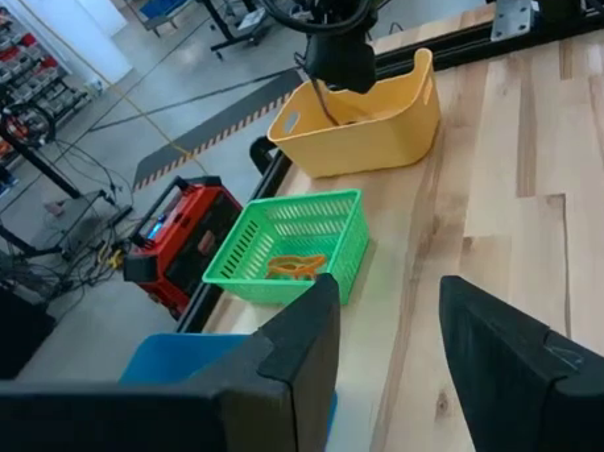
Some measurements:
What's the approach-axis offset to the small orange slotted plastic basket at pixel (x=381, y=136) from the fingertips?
approximately 370 mm
